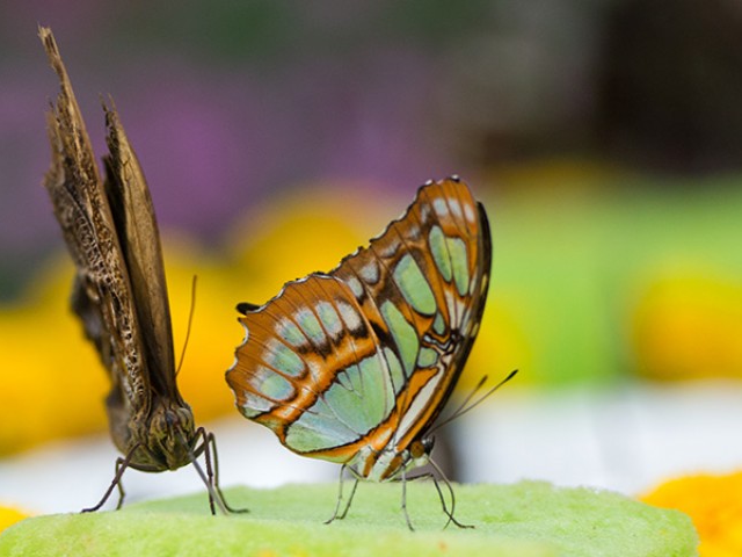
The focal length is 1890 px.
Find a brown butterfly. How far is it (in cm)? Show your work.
Location: (123, 293)
Edge pixels: (46, 28), (213, 512)
Size in the image = √((213 − 46)² + (512 − 28)²) = 512 px
Physical size ≈ 7.1 cm
Depth = focal length × physical size ÷ size in the image = 1890 × 7.1 ÷ 512 = 26.2 cm
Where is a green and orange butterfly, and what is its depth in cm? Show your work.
Location: (372, 341)
Edge pixels: (289, 446), (480, 205)
Size in the image = √((480 − 289)² + (446 − 205)²) = 308 px
Physical size ≈ 4.2 cm
Depth = focal length × physical size ÷ size in the image = 1890 × 4.2 ÷ 308 = 25.8 cm
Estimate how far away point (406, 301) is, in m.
0.262
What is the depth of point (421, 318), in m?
0.262
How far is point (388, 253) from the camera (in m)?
0.261
